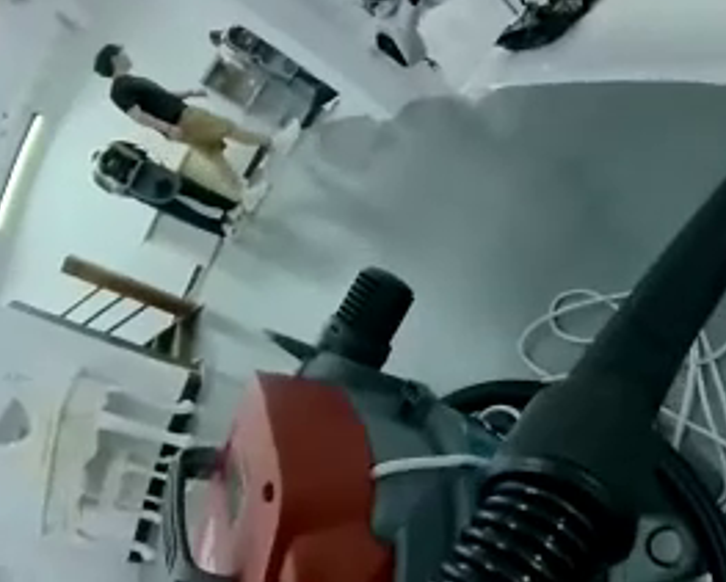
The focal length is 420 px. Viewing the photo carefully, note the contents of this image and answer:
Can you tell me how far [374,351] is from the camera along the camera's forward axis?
0.317 m

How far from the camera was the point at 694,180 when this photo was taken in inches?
19.64

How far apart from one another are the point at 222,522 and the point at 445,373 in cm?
55.7

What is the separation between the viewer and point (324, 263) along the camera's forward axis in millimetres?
1581

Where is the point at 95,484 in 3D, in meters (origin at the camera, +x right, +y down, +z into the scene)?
(-1.672, 1.059, 2.222)

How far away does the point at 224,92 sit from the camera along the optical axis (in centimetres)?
459.2

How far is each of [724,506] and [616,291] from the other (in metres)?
0.328

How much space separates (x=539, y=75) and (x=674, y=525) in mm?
1268

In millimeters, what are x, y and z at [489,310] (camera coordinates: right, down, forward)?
(227, 30, 735)

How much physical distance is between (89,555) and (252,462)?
11.428ft

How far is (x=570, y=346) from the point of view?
0.557 meters

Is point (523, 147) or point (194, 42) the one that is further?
point (194, 42)

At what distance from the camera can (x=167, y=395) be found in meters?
2.559

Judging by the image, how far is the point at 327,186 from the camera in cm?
201.9

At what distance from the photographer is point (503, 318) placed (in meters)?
0.697

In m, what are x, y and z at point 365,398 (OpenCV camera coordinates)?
(0.001, 0.075, 0.289)

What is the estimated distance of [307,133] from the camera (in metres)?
3.165

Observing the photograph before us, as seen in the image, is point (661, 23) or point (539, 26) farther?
point (539, 26)

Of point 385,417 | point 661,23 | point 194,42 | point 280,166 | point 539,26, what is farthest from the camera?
point 194,42

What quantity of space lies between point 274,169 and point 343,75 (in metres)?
2.286

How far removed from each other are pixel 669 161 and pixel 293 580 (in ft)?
2.370

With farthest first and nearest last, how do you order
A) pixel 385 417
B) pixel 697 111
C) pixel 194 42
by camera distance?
1. pixel 194 42
2. pixel 697 111
3. pixel 385 417

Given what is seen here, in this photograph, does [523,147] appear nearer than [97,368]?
Yes
